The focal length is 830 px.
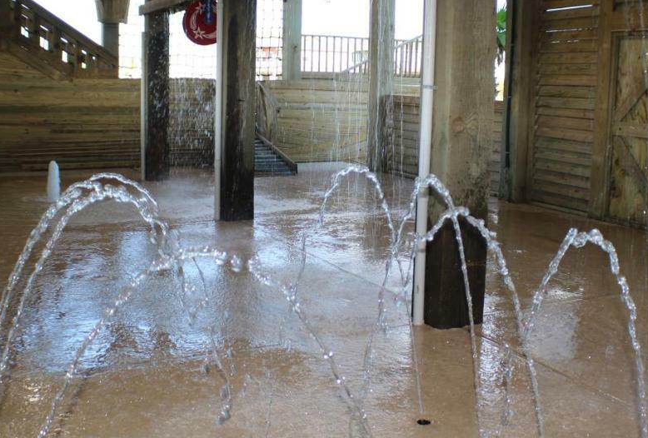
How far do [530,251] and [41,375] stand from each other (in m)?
4.55

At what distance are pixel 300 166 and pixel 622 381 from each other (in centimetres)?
1077

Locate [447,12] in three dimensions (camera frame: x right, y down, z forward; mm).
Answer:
(739, -1231, 4902)

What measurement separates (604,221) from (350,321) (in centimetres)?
479

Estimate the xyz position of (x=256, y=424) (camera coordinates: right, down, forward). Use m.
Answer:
(-0.29, 0.90, 3.68)

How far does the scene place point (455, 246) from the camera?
5.09 metres

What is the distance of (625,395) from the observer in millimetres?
4042

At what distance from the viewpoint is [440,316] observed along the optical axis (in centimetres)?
515

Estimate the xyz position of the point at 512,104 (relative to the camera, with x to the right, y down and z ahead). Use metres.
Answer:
(2.36, -1.43, 10.28)

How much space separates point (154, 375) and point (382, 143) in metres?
10.1

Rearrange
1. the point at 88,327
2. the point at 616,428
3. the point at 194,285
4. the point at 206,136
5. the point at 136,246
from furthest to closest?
the point at 206,136, the point at 136,246, the point at 194,285, the point at 88,327, the point at 616,428

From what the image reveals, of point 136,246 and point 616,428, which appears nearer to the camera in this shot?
point 616,428

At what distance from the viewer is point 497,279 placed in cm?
638

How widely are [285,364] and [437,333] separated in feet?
3.53

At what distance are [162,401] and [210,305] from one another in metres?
1.64

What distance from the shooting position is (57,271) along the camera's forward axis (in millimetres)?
6465

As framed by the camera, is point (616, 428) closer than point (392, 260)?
Yes

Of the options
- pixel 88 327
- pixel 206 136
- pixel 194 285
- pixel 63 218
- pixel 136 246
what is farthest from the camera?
pixel 206 136

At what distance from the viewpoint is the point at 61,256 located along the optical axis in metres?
7.00

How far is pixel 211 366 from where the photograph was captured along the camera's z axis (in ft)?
14.4

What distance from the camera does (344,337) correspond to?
489 cm

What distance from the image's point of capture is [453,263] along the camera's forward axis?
510cm
